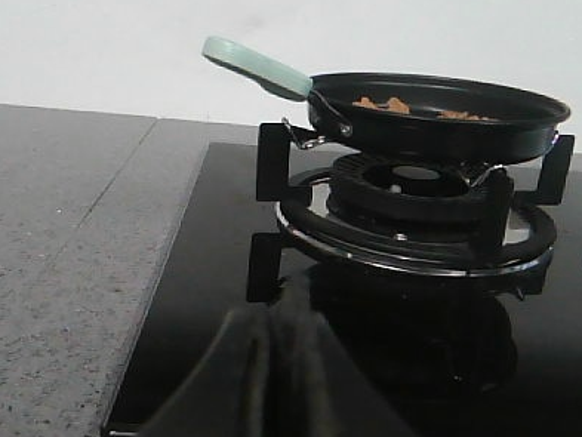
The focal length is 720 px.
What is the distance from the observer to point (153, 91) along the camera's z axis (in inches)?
28.53

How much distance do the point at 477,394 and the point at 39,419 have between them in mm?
169

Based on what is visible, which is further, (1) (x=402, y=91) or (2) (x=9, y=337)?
(1) (x=402, y=91)

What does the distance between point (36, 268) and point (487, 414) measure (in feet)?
0.78

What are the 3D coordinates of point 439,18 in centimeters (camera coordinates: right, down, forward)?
(14.4, -19.4, 70.2)

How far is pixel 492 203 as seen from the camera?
1.265 ft

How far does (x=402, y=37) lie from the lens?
70.9cm

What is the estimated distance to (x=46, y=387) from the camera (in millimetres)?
285

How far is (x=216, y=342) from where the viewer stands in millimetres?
112

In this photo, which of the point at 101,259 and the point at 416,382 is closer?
the point at 416,382

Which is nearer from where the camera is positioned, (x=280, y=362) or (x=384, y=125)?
(x=280, y=362)

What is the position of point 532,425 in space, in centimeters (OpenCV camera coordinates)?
(9.1, 7.8, 28.1)

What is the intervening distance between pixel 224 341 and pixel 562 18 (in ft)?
2.25

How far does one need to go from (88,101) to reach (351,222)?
0.39m

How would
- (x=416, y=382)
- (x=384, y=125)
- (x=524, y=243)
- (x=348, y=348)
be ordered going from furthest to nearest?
(x=524, y=243)
(x=384, y=125)
(x=348, y=348)
(x=416, y=382)

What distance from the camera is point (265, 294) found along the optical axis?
369 millimetres

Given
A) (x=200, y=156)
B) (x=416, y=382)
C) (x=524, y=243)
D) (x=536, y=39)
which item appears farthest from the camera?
(x=536, y=39)

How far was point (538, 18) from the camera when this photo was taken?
2.310 ft

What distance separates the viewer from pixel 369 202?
43.3 cm

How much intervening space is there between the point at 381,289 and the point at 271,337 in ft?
0.86

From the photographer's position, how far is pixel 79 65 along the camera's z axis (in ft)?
2.34

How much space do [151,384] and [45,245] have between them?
0.16 m

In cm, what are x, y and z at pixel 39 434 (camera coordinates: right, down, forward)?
(-8.8, 7.6, 25.8)
